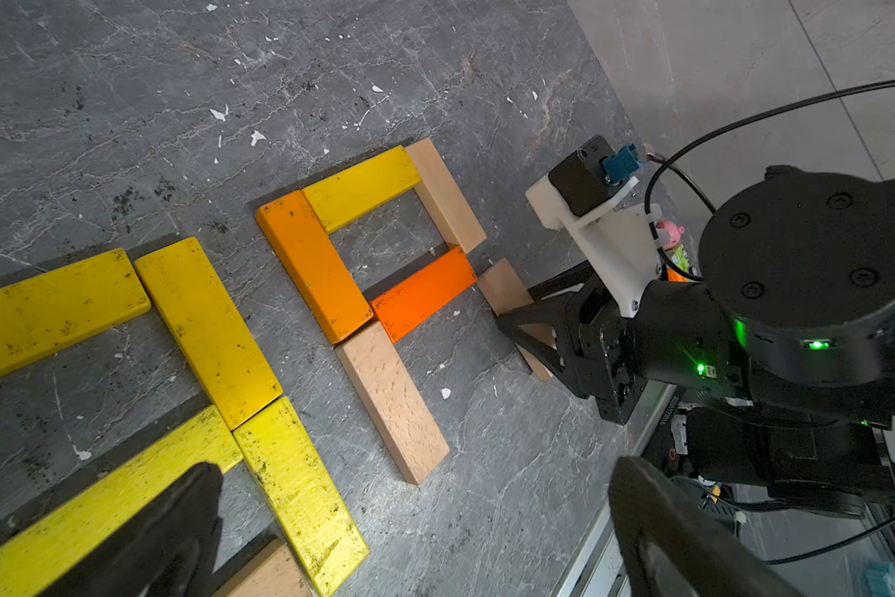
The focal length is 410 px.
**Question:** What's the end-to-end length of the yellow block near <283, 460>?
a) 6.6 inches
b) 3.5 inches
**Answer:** b

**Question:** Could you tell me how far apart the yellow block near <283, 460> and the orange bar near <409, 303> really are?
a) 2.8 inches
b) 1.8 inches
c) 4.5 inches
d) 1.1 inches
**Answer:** c

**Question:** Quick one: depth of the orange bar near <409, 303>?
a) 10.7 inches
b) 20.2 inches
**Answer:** a

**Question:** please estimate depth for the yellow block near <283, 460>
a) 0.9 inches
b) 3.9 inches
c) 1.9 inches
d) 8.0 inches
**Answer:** d

